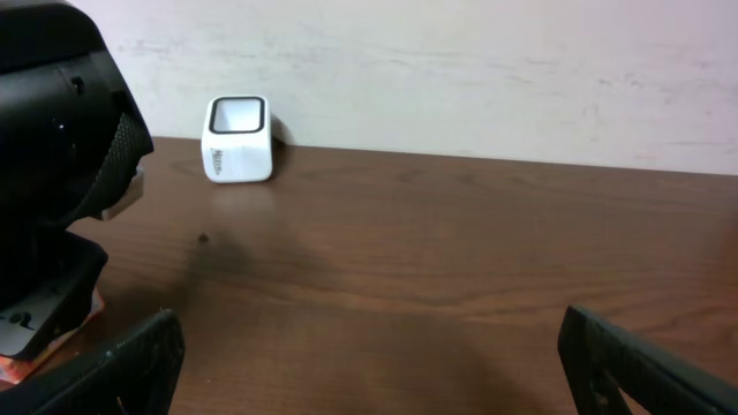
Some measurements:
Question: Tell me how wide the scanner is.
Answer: 3.5 inches

